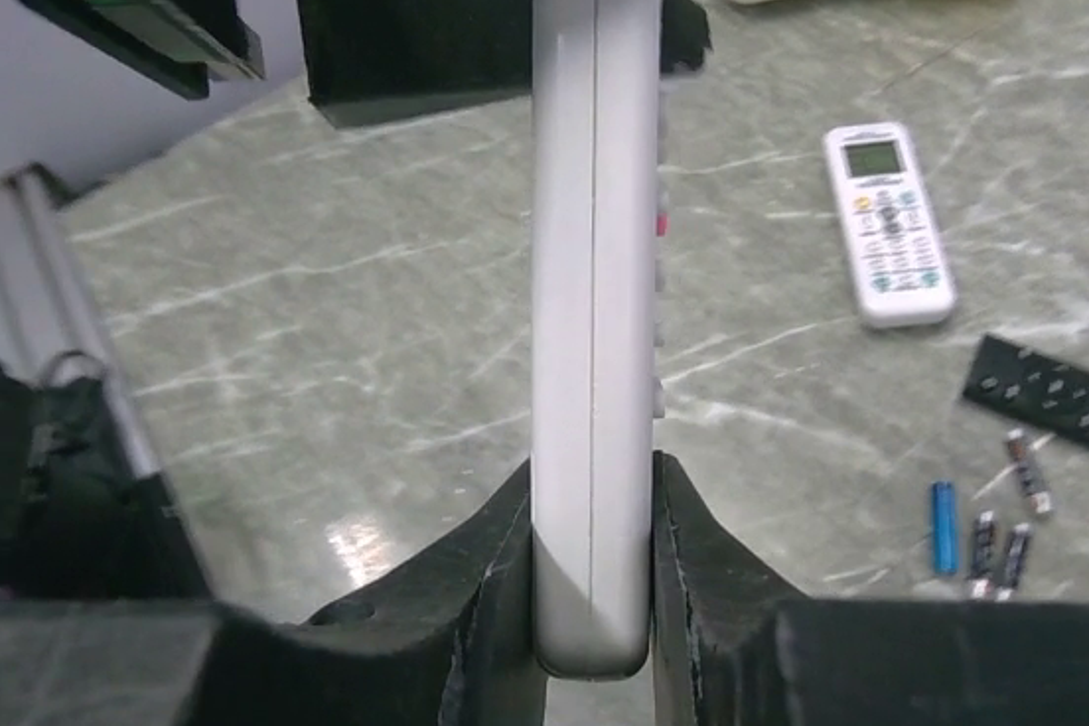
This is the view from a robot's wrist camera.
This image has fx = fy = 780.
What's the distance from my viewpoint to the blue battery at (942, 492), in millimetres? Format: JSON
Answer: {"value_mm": 369}
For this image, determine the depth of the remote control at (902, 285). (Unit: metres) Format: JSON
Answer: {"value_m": 0.406}
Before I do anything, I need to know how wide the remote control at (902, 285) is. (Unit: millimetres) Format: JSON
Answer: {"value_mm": 51}
